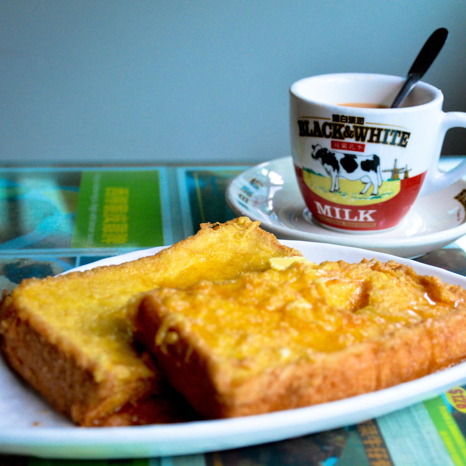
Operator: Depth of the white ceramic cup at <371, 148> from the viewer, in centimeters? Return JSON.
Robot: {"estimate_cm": 46.5}
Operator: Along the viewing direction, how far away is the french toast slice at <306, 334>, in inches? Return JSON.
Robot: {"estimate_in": 13.0}
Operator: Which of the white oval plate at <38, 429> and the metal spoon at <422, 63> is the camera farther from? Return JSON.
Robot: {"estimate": "metal spoon"}
